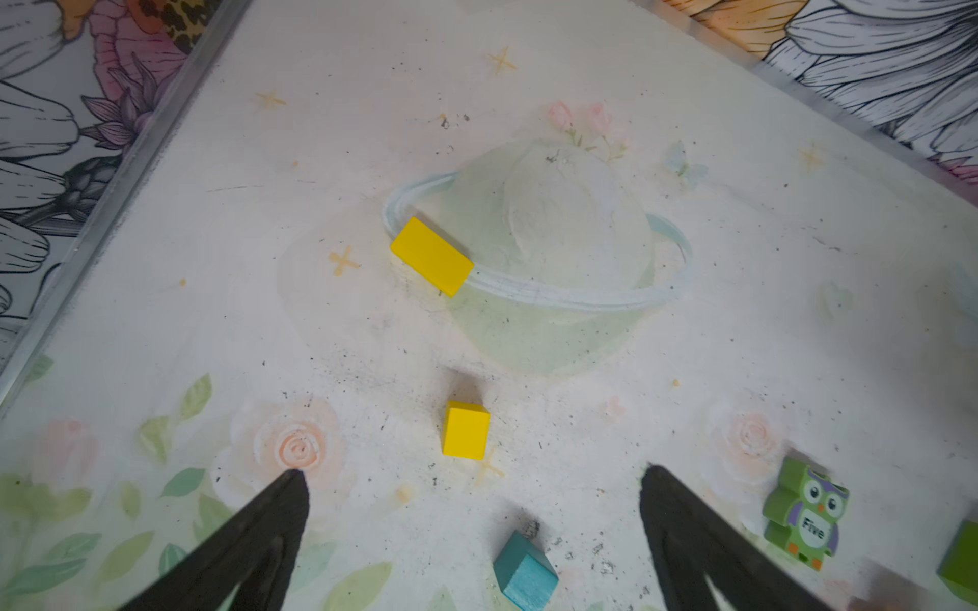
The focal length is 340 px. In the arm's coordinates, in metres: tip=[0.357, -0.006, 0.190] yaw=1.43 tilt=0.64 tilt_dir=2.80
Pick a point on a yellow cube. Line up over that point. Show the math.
Yellow cube: at (466, 418)
Going straight down, the gripper lands at: (441, 401)
Offset right in the picture ≈ 0.016 m
Offset up in the picture ≈ -0.008 m
Picture right, in the arm's axes = (cos(yaw), sin(yaw)) = (cos(1.43), sin(1.43)) = (0.140, 0.990)
Picture up, in the arm's axes = (-sin(yaw), cos(yaw)) = (-0.990, 0.140)
Move = offset right · picture right + offset up · picture up = 0.016 · (0.140, 0.990) + (-0.008) · (-0.990, 0.140) = (0.010, 0.015) m
Goal = tip + move = (0.357, -0.006) + (0.010, 0.015) = (0.367, 0.009) m
Distance to move = √(0.010² + 0.015²) = 0.018 m
Lined up already (within 0.02 m)? 0.018 < 0.02, so yes
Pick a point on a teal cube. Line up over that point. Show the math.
Teal cube: at (524, 569)
Going straight down, the gripper lands at: (441, 401)
Offset right in the picture ≈ 0.056 m
Offset up in the picture ≈ -0.103 m
Picture right, in the arm's axes = (cos(yaw), sin(yaw)) = (cos(1.43), sin(1.43)) = (0.140, 0.990)
Picture up, in the arm's axes = (-sin(yaw), cos(yaw)) = (-0.990, 0.140)
Move = offset right · picture right + offset up · picture up = 0.056 · (0.140, 0.990) + (-0.103) · (-0.990, 0.140) = (0.110, 0.041) m
Goal = tip + move = (0.357, -0.006) + (0.110, 0.041) = (0.467, 0.035) m
Distance to move = √(0.110² + 0.041²) = 0.117 m
Lined up already (within 0.02 m)? 0.117 ≥ 0.02, so no
